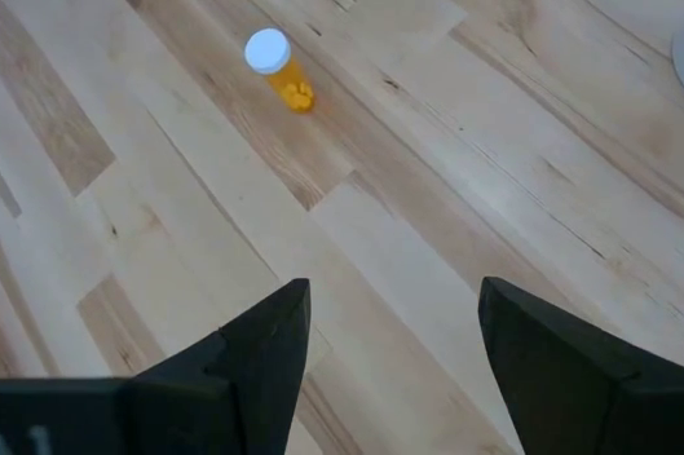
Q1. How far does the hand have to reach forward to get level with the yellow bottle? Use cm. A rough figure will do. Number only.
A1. 18

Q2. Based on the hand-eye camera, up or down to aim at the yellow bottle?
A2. up

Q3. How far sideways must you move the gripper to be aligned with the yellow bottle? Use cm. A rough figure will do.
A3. 7 to the left

